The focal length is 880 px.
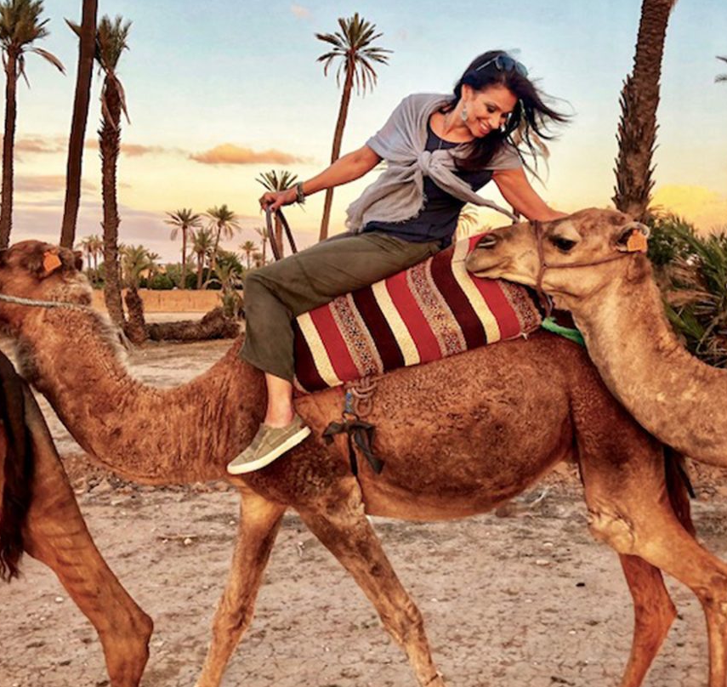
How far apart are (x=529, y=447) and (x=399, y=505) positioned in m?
0.61

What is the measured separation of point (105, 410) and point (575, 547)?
4.39 metres

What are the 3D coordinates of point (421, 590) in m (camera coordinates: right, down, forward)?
(0.39, 1.68, 5.94)

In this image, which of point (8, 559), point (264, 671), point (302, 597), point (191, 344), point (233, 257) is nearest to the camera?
point (8, 559)

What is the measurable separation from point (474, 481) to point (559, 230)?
108cm

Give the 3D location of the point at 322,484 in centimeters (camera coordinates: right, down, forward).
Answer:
(-17, 58, 359)

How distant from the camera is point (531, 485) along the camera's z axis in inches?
153

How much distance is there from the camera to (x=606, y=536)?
3639mm

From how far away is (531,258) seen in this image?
11.1ft

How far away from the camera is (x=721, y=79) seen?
129 feet

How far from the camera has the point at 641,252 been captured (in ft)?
10.8

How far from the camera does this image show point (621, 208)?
14.2 meters

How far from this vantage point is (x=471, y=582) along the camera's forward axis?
6067 millimetres

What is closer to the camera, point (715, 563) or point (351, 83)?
point (715, 563)

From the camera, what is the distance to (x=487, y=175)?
3.80 metres

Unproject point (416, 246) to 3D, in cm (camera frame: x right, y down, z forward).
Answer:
(22, -41, 374)

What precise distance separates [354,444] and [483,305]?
0.76 m

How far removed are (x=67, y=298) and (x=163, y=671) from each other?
7.53 ft

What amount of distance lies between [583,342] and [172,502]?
5554mm

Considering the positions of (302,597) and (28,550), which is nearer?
(28,550)

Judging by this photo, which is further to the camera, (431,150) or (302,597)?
(302,597)

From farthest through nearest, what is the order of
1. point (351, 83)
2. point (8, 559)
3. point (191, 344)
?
point (351, 83), point (191, 344), point (8, 559)

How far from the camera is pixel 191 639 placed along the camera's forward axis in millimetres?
5213
